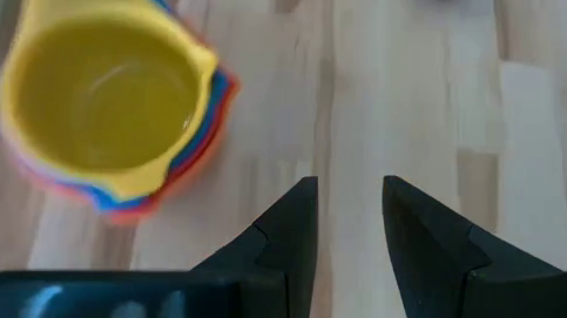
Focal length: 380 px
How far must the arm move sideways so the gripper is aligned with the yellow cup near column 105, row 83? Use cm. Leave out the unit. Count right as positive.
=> -10.3
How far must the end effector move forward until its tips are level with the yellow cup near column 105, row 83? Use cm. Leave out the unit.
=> 6.2
